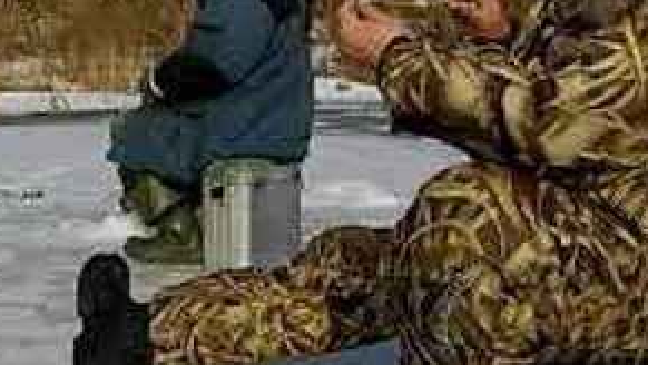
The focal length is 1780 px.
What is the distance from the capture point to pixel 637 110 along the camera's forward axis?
2.43 metres

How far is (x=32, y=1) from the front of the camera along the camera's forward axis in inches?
624

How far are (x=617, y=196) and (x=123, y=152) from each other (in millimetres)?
2694

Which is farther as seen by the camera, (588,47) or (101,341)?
(101,341)

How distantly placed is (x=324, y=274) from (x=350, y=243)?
0.24ft

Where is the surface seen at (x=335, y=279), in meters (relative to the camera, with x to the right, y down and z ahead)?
(0.02, 0.17, 3.18)

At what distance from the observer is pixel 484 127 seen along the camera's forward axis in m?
2.40

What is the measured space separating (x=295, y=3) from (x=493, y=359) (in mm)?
2404

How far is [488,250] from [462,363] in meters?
0.17

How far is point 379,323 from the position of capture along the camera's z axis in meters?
3.21

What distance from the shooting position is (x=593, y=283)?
99.8 inches

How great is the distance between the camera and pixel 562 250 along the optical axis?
2.51m

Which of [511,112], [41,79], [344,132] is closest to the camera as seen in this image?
[511,112]

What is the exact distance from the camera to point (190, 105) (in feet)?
15.9

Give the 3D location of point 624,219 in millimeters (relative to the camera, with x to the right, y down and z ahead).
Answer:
(425, 53, 2562)

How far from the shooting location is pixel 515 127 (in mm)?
2398

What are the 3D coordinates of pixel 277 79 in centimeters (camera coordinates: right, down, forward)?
(-12, -27, 472)

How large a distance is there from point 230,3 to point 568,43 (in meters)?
2.24

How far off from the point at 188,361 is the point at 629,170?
103 centimetres

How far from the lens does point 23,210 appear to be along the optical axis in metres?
6.27

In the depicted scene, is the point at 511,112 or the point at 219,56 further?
the point at 219,56

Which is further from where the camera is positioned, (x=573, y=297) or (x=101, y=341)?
(x=101, y=341)

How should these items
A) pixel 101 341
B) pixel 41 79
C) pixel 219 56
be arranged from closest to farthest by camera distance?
pixel 101 341
pixel 219 56
pixel 41 79
